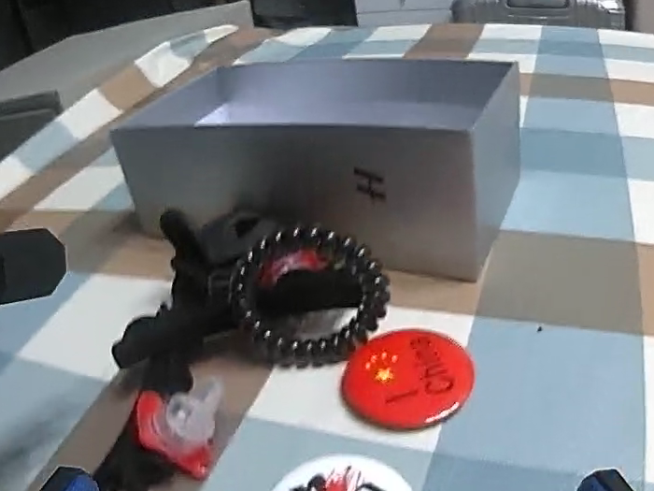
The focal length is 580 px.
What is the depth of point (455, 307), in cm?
21.7
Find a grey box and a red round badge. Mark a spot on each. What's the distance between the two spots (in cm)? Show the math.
Grey box: pixel (397, 153), depth ≈ 20.2 cm
Red round badge: pixel (407, 377), depth ≈ 18.2 cm
Offset in the image plane ≈ 7.7 cm
Depth offset = 20.2 - 18.2 = 2.0 cm
Straight-line distance = sqrt(offset in the image plane^2 + depth offset^2) = sqrt(7.7^2 + 2.0^2) = 8.0 cm
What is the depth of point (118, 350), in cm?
19.1
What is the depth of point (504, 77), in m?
0.252
